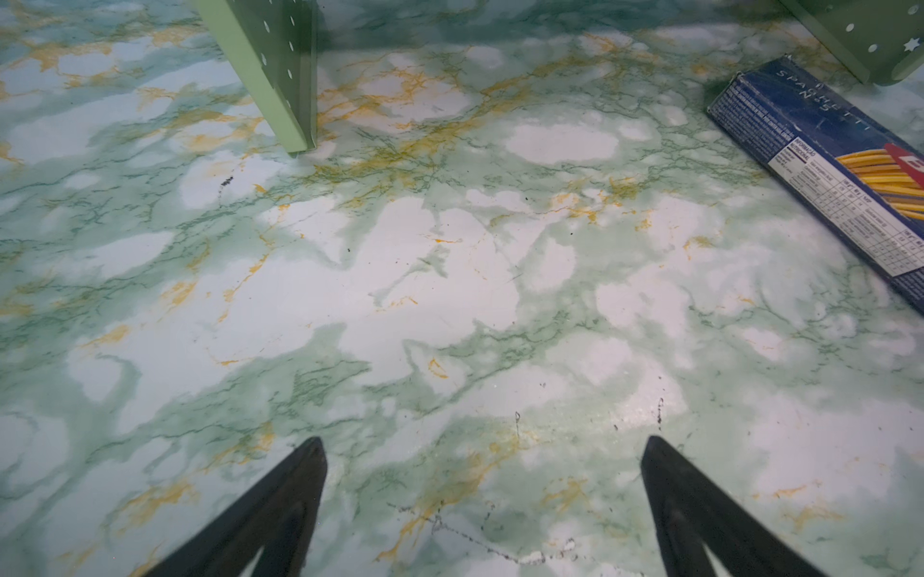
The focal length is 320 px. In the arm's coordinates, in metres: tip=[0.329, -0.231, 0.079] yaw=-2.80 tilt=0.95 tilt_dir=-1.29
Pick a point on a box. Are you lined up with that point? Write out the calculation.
Box: at (845, 165)
Spot straight below the gripper: (467, 452)
Offset right in the image: about 0.236 m
Offset up in the image: about 0.147 m
Image right, in the arm's axes = (cos(yaw), sin(yaw)) = (cos(-2.80), sin(-2.80)) = (-0.942, -0.335)
Image up, in the arm's axes = (-sin(yaw), cos(yaw)) = (0.335, -0.942)
Move = offset right * image right + offset up * image up = 0.236 * (-0.942, -0.335) + 0.147 * (0.335, -0.942) = (-0.173, -0.218) m
Target = tip + move = (0.329, -0.231) + (-0.173, -0.218) = (0.156, -0.449) m
Distance to move = sqrt((-0.173)^2 + (-0.218)^2) = 0.278 m
Lined up (within 0.02 m)? 0.278 >= 0.02, so no
